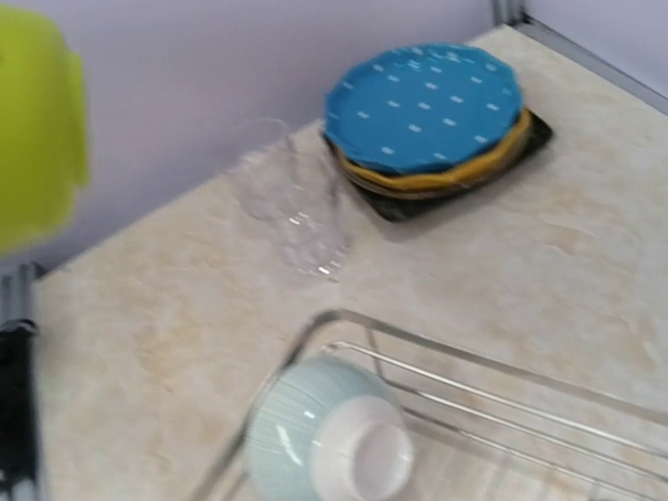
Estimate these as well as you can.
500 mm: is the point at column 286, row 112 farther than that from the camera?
Yes.
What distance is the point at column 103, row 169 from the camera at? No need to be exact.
~663 mm.
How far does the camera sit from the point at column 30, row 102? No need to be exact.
~181 mm.
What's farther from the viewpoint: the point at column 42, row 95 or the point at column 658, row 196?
The point at column 658, row 196.
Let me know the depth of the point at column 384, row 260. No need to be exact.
~515 mm.
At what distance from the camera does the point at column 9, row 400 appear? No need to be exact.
~515 mm.
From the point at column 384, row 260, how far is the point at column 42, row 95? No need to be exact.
~369 mm.
